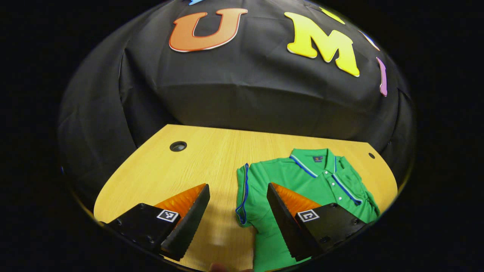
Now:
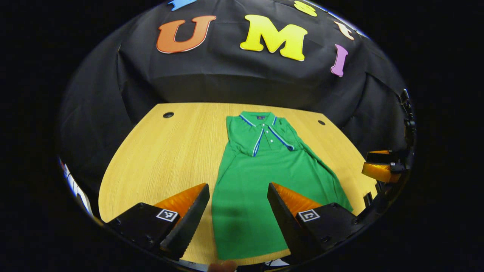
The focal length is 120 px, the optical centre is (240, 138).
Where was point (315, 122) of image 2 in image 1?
[367, 156]
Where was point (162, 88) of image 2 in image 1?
[173, 102]
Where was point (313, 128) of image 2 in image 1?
[367, 165]
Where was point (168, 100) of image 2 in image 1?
[181, 121]
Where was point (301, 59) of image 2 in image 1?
[357, 74]
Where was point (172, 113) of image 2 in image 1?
[185, 143]
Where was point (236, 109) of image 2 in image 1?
[281, 144]
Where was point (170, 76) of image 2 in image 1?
[184, 85]
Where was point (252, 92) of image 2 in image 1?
[303, 117]
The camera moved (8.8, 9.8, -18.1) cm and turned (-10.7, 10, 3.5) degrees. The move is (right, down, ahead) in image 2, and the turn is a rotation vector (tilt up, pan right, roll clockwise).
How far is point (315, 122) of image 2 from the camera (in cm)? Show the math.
Match in image 1: (367, 156)
Lens distortion: too large to triangulate
Depth by eye ≈ 59.1 cm
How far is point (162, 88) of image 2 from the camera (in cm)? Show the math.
Match in image 1: (173, 102)
Lens distortion: too large to triangulate
Depth by eye ≈ 47.3 cm
